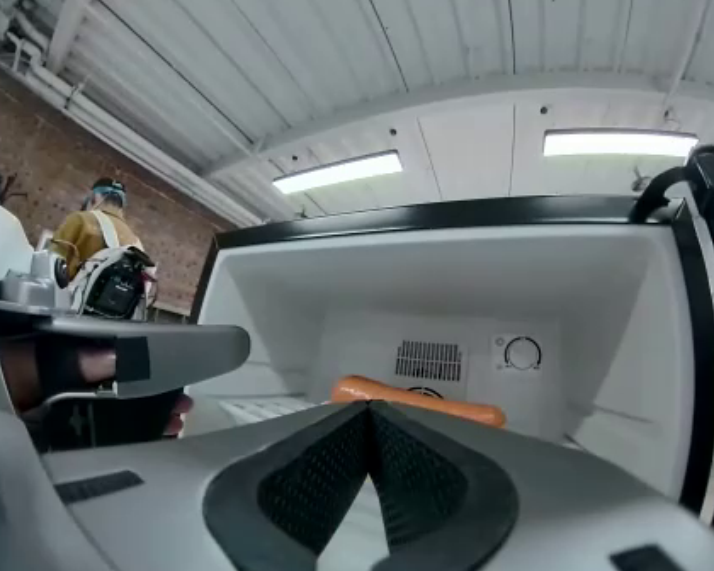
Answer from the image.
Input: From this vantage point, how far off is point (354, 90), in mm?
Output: 1556 millimeters.
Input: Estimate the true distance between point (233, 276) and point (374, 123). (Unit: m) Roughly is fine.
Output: 1.76 meters.
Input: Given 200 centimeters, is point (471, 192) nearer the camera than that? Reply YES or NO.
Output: NO.
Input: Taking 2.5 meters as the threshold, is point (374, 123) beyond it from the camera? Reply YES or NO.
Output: NO.
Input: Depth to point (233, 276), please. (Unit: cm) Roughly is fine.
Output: 26 centimeters.
